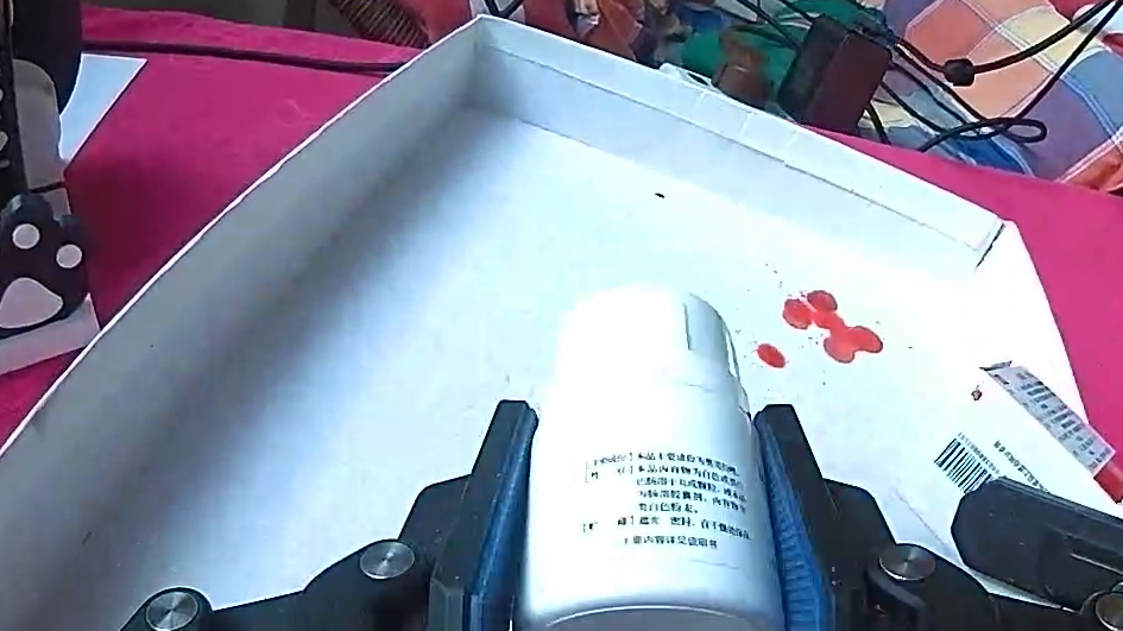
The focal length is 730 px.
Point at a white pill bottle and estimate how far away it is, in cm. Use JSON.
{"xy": [647, 485], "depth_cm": 8.7}
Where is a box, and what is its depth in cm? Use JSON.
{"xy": [1045, 420], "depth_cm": 11.8}
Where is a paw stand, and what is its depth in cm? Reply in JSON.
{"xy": [20, 269], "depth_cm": 13.2}
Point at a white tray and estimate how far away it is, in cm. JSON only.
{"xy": [439, 140], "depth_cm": 27.8}
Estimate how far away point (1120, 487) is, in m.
0.109
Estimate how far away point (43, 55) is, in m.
0.173
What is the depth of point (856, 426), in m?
0.225
